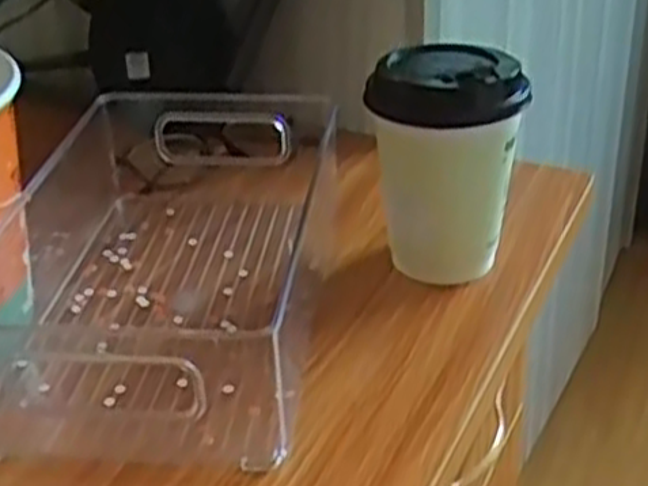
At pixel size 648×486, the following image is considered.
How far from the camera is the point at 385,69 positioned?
53.7cm

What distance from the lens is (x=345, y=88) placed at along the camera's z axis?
2.390ft

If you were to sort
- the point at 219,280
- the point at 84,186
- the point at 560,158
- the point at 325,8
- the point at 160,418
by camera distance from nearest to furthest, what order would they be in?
the point at 160,418 → the point at 219,280 → the point at 84,186 → the point at 325,8 → the point at 560,158

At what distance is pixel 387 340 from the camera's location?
0.528m

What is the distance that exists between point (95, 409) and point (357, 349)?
0.442 ft

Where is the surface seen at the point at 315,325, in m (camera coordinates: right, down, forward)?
(-0.004, 0.043, 0.521)

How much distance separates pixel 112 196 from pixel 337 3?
210 millimetres

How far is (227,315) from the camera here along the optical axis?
532 mm

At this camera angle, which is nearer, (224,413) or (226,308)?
(224,413)

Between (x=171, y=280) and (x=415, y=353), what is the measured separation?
0.471 feet

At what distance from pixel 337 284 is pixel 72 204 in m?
0.178

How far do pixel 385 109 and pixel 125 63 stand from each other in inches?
11.84

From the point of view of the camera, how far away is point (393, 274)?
0.579 meters

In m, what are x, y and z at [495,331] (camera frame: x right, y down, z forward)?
(0.099, 0.052, 0.569)

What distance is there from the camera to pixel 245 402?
1.523 ft

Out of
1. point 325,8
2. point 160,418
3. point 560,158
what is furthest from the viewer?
point 560,158

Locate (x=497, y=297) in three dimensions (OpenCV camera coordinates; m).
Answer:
(0.102, 0.032, 0.574)

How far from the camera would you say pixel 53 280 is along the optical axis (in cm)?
58.0

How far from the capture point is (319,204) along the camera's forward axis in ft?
2.072

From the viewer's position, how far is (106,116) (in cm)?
64.1

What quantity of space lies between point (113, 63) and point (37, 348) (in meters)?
0.299

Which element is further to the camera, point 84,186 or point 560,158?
point 560,158

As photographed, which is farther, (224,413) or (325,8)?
(325,8)
